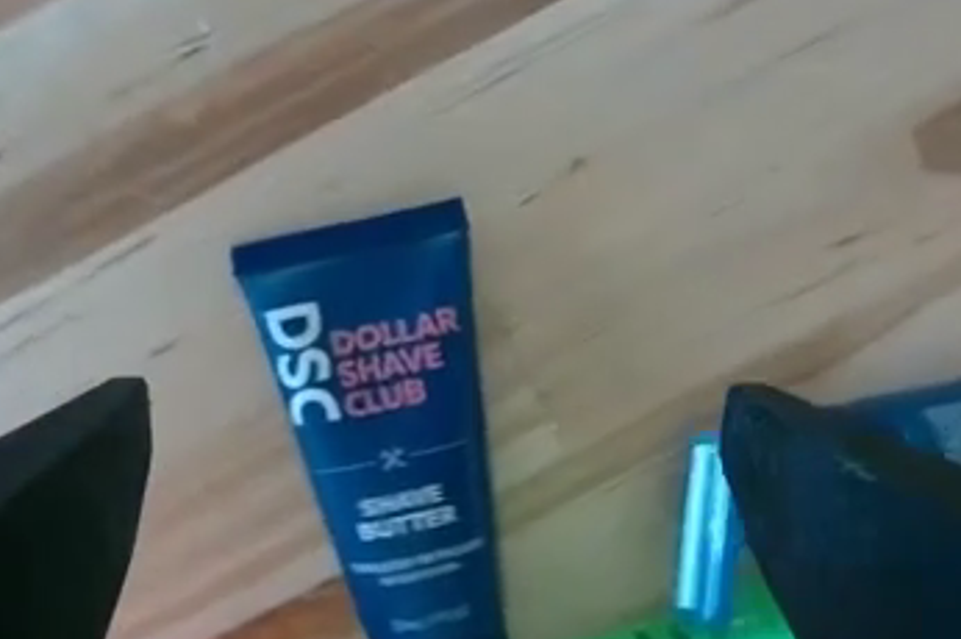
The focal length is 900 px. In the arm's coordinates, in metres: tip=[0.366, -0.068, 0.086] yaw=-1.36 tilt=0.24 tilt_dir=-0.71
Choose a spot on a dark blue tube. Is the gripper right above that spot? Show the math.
Dark blue tube: pixel (387, 457)
Spot straight below the gripper: (341, 306)
Offset right in the image ≈ 0.007 m
Offset up in the image ≈ -0.028 m
Image right, in the arm's axes = (cos(yaw), sin(yaw)) = (cos(-1.36), sin(-1.36)) = (0.209, -0.978)
Image up, in the arm's axes = (-sin(yaw), cos(yaw)) = (0.978, 0.209)
Move = offset right × image right + offset up × image up = 0.007 × (0.209, -0.978) + (-0.028) × (0.978, 0.209) = (-0.026, -0.013) m
Goal = tip + move = (0.366, -0.068) + (-0.026, -0.013) = (0.340, -0.081) m
Length of the move = √((-0.026)² + (-0.013)²) = 0.029 m
Lined up (within 0.02 m)? 0.029 ≥ 0.02, so no
